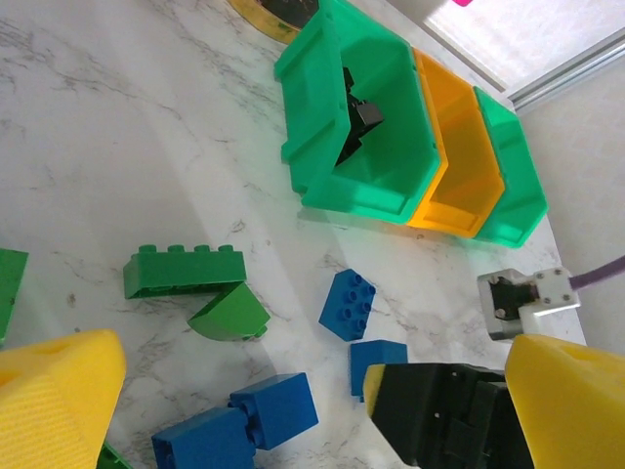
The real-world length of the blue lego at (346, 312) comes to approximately 5.0 centimeters.
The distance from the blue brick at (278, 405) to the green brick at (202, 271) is 9.0 centimeters.
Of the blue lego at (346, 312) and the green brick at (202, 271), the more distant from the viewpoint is the blue lego.
